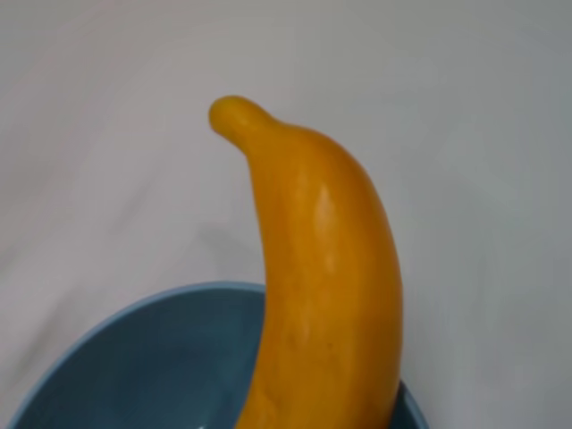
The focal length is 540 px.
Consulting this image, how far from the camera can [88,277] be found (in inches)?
13.64

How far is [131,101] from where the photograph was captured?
428 mm

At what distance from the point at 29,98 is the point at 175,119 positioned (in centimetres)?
13.9

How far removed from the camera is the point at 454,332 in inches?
11.03

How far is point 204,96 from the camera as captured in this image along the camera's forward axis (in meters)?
0.411

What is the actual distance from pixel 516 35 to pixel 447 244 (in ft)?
0.521

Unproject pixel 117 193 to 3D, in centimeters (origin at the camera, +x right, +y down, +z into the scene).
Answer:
(-12.2, -1.6, 38.0)

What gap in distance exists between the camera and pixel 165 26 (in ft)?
1.529

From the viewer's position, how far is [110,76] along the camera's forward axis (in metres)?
0.450

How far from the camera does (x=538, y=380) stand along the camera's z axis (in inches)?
10.27

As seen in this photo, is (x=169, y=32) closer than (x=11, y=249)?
No

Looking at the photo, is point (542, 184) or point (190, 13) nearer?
point (542, 184)

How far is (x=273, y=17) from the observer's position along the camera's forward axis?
43.5 centimetres

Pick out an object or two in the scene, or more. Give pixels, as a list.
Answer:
- bowl (170, 357)
- banana (323, 267)

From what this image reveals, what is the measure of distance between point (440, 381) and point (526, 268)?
0.076 meters

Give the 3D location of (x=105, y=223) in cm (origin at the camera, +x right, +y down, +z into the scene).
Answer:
(-12.7, 0.5, 36.8)

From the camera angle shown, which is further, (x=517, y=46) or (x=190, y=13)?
(x=190, y=13)

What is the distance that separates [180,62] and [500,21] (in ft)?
0.789
